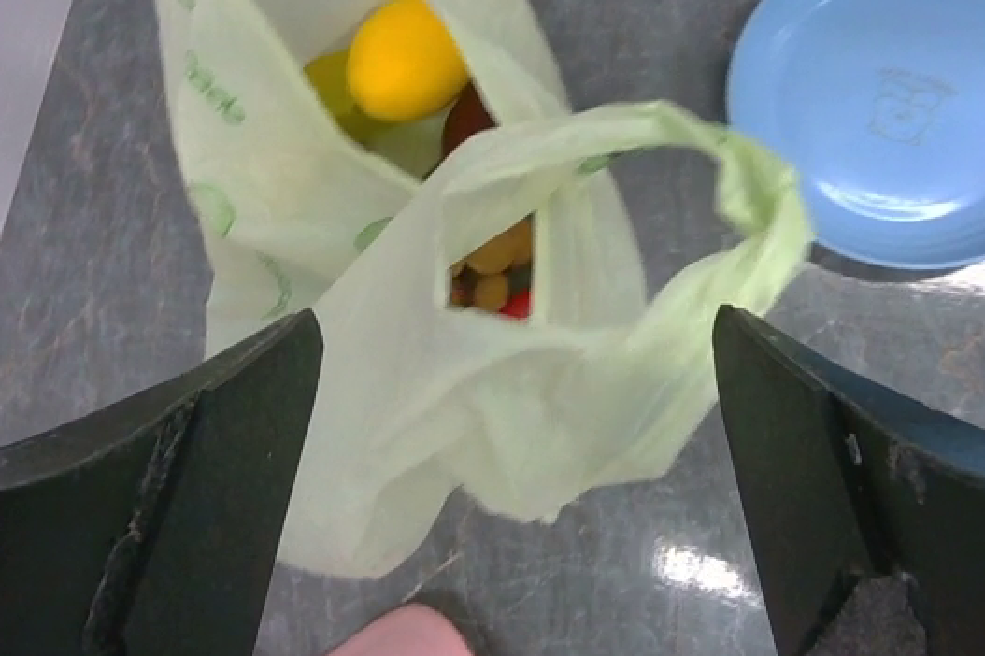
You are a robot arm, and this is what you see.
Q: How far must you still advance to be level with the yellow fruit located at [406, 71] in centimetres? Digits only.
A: 25.0
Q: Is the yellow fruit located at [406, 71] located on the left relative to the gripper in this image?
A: Yes
